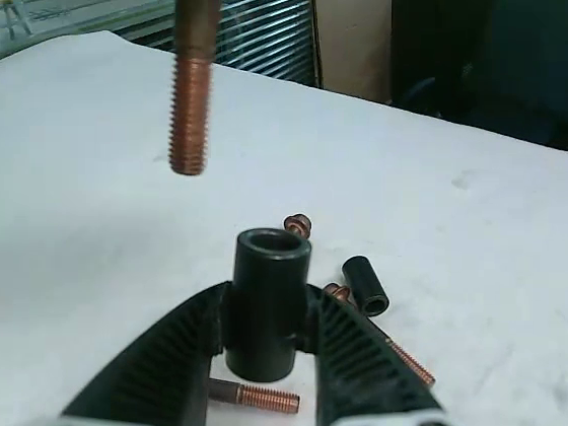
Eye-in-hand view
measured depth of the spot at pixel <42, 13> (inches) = 26.8
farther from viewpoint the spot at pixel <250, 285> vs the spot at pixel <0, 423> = spot at pixel <0, 423>
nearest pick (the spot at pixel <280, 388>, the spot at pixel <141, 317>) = spot at pixel <280, 388>
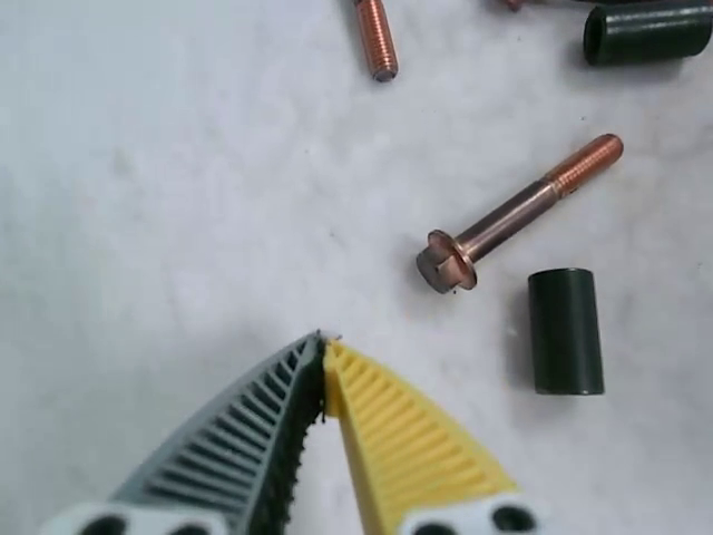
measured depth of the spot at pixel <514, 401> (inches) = 5.6
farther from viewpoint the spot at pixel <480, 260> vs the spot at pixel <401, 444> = spot at pixel <480, 260>
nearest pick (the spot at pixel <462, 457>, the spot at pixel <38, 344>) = spot at pixel <462, 457>
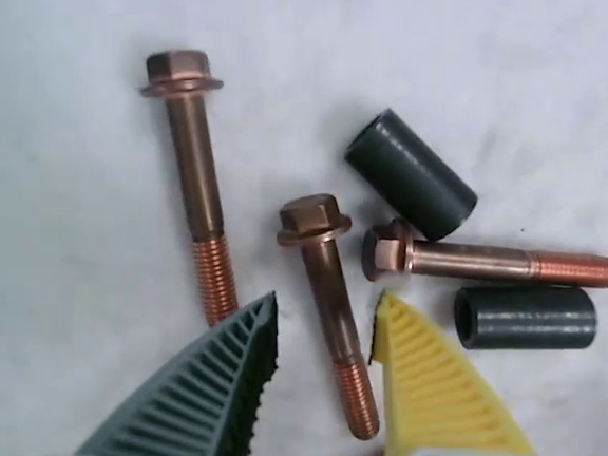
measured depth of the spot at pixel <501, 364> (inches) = 5.4
